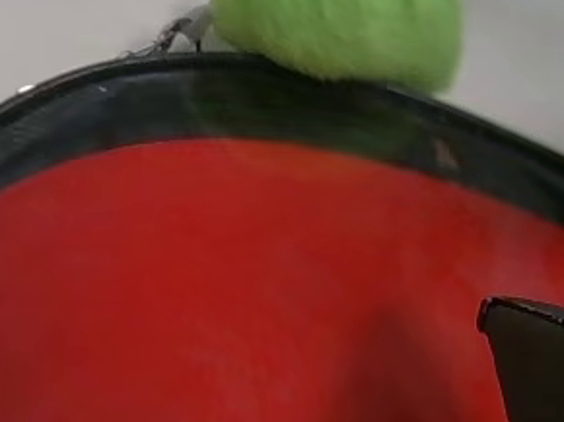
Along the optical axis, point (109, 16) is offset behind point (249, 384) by 8.8cm.
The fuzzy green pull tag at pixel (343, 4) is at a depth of 15.3cm.
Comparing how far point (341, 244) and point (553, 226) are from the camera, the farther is point (553, 226).
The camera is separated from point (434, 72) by 17.1cm.
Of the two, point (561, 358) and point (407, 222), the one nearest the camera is point (561, 358).
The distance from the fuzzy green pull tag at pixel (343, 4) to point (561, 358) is 8.7cm.
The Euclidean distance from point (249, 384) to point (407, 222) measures 5.2cm.
